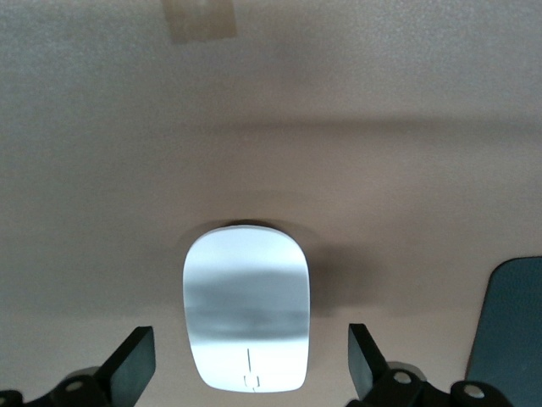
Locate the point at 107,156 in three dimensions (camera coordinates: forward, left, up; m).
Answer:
(0.137, 0.070, 0.021)

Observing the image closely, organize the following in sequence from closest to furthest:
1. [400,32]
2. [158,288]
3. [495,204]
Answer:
[400,32]
[495,204]
[158,288]

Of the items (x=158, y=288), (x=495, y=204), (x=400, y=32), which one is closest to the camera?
(x=400, y=32)

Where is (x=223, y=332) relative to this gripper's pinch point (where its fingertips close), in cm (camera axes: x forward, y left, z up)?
(-0.1, 1.4, 0.0)

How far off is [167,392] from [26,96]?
0.18 metres

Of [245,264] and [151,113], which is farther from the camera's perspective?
[245,264]

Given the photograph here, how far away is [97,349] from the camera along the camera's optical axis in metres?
0.19

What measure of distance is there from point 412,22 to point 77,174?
0.473 ft

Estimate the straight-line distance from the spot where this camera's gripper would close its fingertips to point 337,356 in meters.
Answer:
0.06

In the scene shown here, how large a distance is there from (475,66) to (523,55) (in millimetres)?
16

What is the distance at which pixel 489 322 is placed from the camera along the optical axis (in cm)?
17.5

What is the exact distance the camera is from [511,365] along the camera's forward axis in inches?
7.48

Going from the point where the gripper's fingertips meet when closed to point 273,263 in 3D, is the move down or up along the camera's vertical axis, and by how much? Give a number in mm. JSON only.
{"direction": "up", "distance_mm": 37}

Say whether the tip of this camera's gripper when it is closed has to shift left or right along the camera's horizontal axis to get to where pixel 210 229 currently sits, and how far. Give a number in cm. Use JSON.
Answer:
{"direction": "left", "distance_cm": 1.9}

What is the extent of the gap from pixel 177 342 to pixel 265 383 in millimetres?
56

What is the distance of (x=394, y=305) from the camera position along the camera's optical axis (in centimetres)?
17.2

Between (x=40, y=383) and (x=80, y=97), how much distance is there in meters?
0.19

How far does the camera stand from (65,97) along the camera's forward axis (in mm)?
126

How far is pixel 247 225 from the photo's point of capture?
0.489 feet

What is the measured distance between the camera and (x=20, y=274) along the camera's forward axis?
16.8 centimetres

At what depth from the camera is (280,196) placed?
5.66 inches

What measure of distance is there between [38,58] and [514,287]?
23.3 cm

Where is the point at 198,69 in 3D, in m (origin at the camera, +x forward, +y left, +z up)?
(0.120, 0.028, 0.051)

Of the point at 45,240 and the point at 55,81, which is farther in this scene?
the point at 45,240

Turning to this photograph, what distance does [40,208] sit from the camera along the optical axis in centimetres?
14.9

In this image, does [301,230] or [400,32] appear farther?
[301,230]

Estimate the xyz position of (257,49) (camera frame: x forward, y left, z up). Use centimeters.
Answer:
(11.7, 0.6, 5.6)
